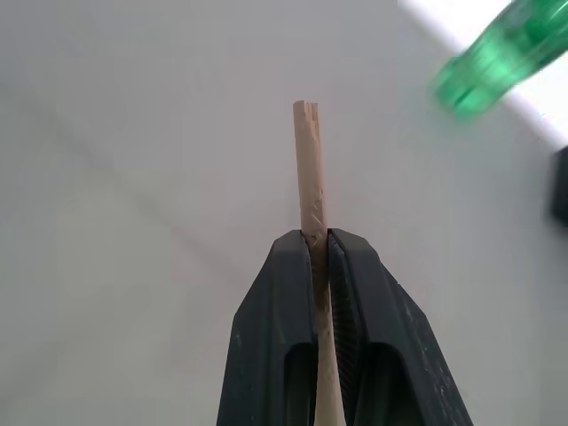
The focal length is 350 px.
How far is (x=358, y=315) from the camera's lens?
65mm

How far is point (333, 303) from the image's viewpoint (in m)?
0.081

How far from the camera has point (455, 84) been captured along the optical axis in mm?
371

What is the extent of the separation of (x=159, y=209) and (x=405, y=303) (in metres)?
0.151

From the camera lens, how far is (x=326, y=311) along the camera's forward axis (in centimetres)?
9.2

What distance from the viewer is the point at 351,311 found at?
0.066m

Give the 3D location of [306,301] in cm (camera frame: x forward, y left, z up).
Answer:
(6.6, -0.4, -1.6)

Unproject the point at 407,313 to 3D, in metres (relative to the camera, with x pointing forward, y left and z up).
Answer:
(0.065, -0.023, -0.019)

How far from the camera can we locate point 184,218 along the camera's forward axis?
0.189 meters

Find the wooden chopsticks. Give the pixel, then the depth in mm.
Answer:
(309, 169), 98 mm

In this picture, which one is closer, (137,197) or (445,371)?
(445,371)

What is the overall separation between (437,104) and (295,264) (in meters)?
0.355

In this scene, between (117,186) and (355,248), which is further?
(117,186)

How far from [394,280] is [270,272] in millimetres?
25

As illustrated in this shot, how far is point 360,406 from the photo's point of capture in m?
0.065

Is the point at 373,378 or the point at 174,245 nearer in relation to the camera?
the point at 373,378

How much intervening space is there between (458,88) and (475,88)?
0.016 metres

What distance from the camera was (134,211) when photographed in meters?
0.181
